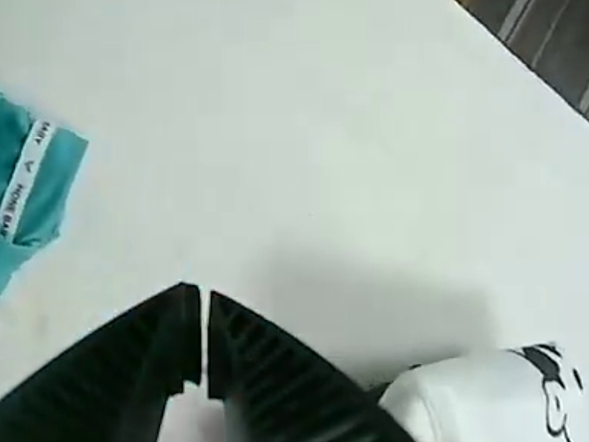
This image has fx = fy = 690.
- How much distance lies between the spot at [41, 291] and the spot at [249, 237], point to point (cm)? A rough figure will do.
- Roughly 11 cm in a straight line.
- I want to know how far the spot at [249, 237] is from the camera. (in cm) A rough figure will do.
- It's roughly 36 cm from the lens.
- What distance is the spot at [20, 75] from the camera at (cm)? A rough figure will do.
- 33 cm or so.
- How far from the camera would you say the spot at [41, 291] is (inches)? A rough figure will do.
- 12 in, roughly.
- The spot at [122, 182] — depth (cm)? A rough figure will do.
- About 34 cm.
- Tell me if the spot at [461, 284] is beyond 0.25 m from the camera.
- yes
